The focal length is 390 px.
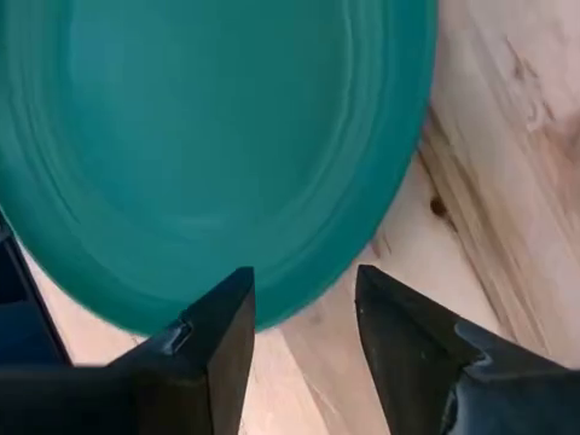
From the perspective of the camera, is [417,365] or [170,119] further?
[170,119]

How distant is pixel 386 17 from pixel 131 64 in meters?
0.130

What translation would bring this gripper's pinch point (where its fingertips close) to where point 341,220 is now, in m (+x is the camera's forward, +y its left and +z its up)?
(0.052, -0.015, 0.016)

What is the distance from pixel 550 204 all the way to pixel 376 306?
0.303 ft

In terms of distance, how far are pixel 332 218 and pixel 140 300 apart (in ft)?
0.371

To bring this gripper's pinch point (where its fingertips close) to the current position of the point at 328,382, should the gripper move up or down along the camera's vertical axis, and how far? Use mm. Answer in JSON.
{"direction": "down", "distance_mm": 65}

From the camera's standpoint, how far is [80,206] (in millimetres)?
218

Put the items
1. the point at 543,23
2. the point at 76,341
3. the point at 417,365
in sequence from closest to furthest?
the point at 417,365 → the point at 543,23 → the point at 76,341

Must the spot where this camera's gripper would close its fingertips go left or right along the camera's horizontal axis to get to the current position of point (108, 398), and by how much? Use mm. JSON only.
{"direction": "left", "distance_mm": 21}

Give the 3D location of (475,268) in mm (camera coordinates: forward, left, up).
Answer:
(157, -73, -20)

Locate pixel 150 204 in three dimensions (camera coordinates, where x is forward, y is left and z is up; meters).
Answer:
(0.209, 0.076, 0.007)

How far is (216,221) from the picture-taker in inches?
7.67

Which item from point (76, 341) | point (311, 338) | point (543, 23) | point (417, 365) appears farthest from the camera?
point (76, 341)

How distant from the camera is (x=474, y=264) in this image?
15.7 centimetres

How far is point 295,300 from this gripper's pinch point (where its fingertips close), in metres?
0.059

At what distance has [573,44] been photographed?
0.130 m

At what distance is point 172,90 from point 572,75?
6.47 inches

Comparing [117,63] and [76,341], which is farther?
[76,341]

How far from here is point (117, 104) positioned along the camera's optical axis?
207mm

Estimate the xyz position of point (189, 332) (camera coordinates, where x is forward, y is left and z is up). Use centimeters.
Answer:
(6.4, 1.7, -1.9)

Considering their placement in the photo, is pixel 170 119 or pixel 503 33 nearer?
pixel 503 33

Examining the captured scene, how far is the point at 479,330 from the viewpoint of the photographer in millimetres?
69

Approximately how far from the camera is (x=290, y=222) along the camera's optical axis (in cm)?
17.7

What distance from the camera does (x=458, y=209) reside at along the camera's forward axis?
0.155 m

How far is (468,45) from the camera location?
142 mm

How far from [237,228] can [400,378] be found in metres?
0.122
